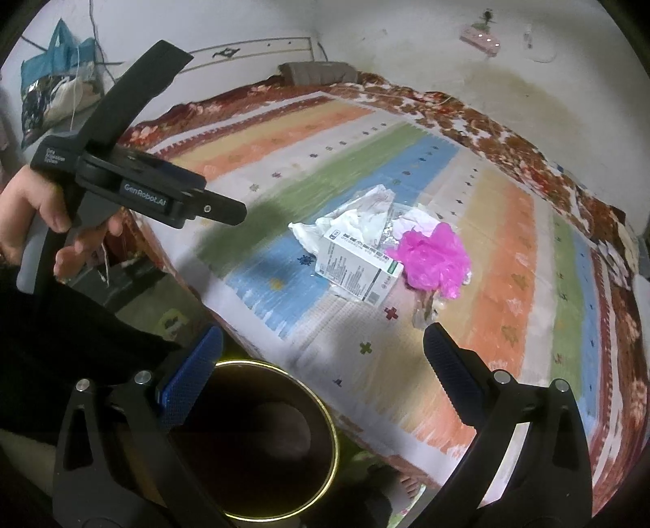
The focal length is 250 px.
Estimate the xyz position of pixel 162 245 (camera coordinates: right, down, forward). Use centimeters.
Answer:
(-31.0, -2.2, 41.3)

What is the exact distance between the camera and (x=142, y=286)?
33.46 inches

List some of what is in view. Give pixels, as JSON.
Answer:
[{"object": "clear wrapper", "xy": [425, 313]}]

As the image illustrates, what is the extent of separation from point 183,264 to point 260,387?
0.886 feet

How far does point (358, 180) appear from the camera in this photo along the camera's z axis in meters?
0.516

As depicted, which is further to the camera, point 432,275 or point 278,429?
point 278,429

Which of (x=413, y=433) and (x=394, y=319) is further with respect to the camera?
(x=394, y=319)

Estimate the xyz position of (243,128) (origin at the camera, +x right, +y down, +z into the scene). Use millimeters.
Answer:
(-240, -392, 662)

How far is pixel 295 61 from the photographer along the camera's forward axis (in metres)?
1.058

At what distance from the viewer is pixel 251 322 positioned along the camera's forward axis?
31.8cm

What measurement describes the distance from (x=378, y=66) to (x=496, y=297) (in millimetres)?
1299

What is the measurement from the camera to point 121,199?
105mm

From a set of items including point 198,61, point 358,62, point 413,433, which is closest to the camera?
point 413,433

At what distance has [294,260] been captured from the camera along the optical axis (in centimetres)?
37.0

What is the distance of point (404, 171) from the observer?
1.832 ft

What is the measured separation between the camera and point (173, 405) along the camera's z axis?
0.198 ft

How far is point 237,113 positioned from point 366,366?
0.878 m

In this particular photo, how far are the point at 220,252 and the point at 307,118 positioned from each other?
581 millimetres
